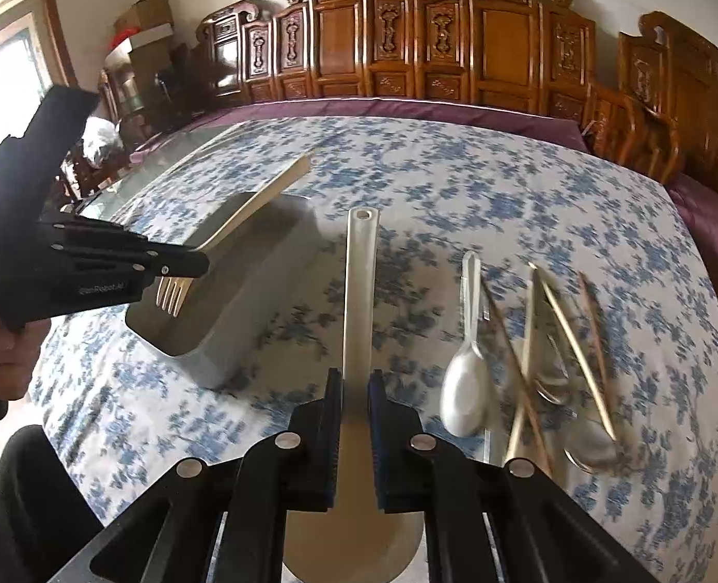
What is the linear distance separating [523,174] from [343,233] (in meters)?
0.297

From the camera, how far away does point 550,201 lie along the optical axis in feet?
1.201

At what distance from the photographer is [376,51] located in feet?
3.410

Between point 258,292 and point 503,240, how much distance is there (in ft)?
0.847

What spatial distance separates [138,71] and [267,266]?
2.006 m

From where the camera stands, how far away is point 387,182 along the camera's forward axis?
16.71 inches

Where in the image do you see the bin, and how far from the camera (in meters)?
(253,315), 0.259 meters

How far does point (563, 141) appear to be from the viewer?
746 millimetres

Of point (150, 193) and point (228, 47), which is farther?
point (228, 47)

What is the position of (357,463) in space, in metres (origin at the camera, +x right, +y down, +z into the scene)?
(0.000, 0.065, 0.108)

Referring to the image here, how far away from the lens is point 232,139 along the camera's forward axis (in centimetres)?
66.8

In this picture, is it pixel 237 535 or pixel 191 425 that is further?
pixel 191 425

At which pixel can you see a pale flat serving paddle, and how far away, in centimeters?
(359, 284), 12.5 centimeters

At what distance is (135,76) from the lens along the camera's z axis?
118.9cm

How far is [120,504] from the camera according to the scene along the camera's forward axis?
0.168 metres

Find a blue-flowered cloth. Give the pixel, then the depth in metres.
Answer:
[460,186], 0.403 metres

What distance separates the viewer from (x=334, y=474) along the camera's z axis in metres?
0.070

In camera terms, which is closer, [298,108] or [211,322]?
[211,322]

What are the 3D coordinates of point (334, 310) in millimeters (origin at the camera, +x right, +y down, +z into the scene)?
(-22, 17, 286)

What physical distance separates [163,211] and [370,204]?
0.373 meters
